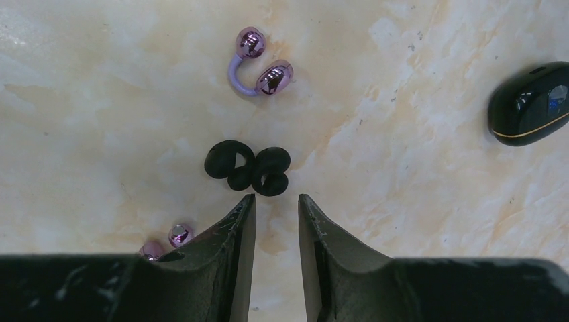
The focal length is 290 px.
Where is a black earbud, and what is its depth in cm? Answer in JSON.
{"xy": [220, 159], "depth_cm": 14.0}
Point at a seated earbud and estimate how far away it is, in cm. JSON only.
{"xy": [275, 78], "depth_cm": 12.4}
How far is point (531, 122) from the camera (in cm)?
17.2
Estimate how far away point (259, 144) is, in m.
0.151
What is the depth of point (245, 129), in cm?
14.5
